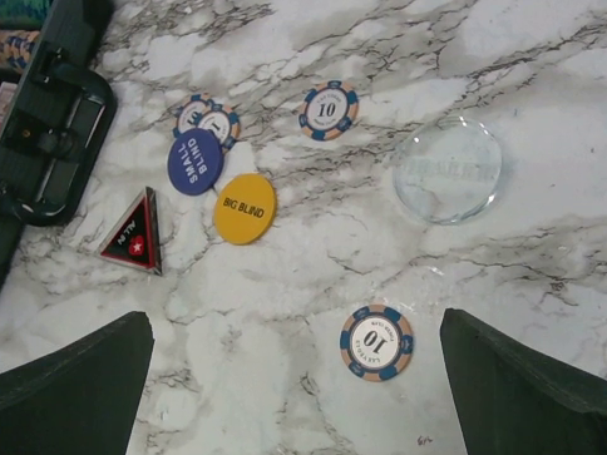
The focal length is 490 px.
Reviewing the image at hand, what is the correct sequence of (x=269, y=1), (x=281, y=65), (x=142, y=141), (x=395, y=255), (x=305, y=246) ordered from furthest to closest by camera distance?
(x=142, y=141)
(x=269, y=1)
(x=281, y=65)
(x=305, y=246)
(x=395, y=255)

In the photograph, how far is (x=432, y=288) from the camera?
0.25 meters

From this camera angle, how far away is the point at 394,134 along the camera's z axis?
0.29 meters

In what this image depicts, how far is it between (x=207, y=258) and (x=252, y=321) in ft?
0.19

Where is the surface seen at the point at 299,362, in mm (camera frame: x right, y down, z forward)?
(-2, 77, 276)

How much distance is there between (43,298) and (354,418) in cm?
29.0

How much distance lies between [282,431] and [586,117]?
22.7 cm

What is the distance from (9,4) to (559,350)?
0.54 m

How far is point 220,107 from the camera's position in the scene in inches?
14.08

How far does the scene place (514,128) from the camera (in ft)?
0.83

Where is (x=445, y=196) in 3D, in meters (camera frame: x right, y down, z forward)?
(0.074, -0.016, 0.254)

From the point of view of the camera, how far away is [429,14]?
29.9cm

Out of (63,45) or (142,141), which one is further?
(63,45)

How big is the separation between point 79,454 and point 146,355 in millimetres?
43

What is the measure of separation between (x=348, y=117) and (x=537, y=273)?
0.474ft

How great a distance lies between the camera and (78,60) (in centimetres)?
44.8

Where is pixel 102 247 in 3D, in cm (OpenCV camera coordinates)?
(-15.5, 1.6, 38.2)

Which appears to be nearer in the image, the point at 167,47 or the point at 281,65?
the point at 281,65

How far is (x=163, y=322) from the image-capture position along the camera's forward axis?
33.4cm

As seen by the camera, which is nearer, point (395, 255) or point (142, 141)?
point (395, 255)

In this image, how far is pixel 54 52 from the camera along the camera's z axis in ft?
1.37

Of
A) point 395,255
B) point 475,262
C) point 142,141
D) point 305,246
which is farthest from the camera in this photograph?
point 142,141

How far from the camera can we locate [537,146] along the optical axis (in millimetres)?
245
